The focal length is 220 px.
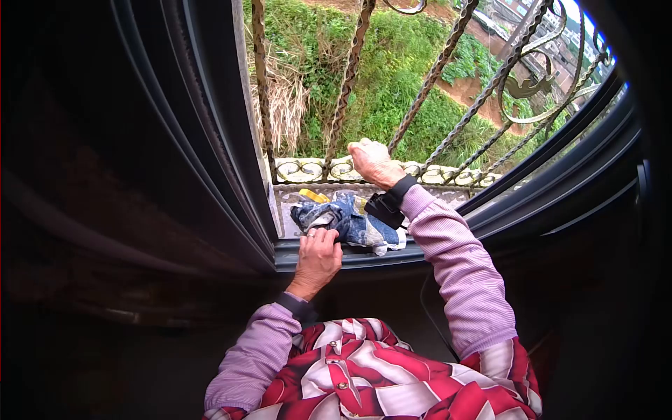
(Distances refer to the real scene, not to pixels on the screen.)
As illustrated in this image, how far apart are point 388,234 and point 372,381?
34.4 cm

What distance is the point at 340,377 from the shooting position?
20.5 centimetres

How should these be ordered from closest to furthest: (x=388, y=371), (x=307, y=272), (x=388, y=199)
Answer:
(x=388, y=371) → (x=388, y=199) → (x=307, y=272)

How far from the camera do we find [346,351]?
0.290 meters

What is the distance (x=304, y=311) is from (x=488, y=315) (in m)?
0.290

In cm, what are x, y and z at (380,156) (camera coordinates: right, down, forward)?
(9.7, -10.3, 35.2)

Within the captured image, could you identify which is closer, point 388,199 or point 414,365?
point 414,365

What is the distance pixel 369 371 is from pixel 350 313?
40.26 inches

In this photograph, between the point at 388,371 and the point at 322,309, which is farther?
the point at 322,309

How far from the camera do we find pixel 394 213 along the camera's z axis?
346 mm

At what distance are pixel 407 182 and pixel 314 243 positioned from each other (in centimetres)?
19.1

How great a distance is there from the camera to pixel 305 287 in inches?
14.27

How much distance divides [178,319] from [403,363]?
0.650 metres

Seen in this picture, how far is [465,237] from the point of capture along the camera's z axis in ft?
0.841

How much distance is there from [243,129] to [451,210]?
292mm

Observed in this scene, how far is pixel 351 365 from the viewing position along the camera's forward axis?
226 millimetres

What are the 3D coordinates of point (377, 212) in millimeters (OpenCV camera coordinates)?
(89, -5, 354)

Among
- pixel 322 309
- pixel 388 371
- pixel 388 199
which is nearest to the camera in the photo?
pixel 388 371

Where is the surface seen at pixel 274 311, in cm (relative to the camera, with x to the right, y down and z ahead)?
(-8.3, 15.9, 32.7)

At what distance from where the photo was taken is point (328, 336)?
0.365 meters

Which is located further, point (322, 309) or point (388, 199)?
point (322, 309)

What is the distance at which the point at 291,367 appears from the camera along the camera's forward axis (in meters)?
0.238

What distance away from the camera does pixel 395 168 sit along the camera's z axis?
339mm
